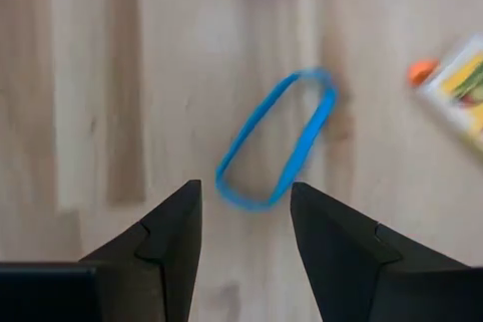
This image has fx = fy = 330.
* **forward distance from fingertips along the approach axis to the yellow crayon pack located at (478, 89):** 2 in
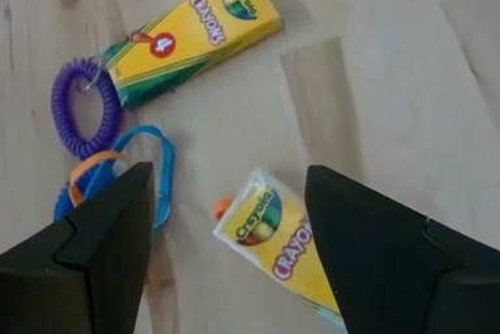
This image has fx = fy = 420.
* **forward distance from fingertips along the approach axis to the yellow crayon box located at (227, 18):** 5 in
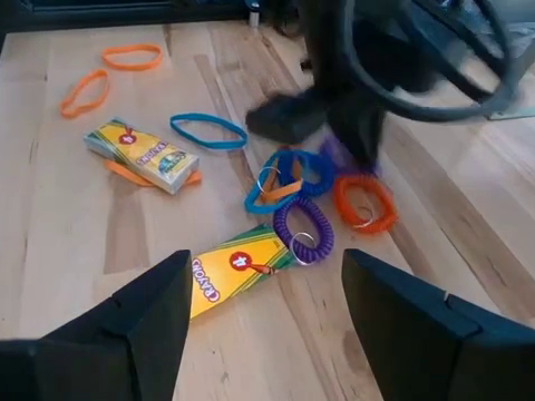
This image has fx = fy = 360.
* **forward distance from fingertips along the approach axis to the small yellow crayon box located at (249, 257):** 5 in
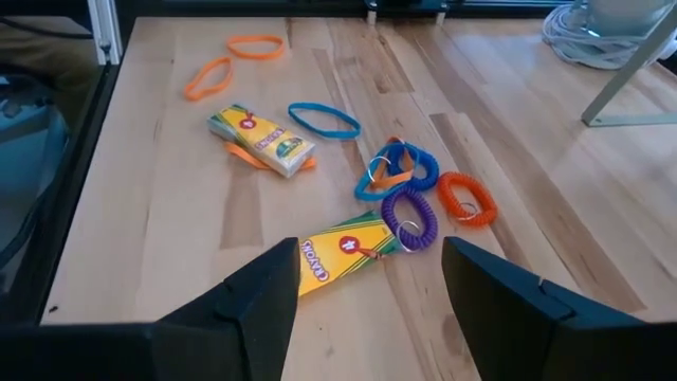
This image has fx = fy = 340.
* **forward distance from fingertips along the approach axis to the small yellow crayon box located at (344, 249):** 5 in
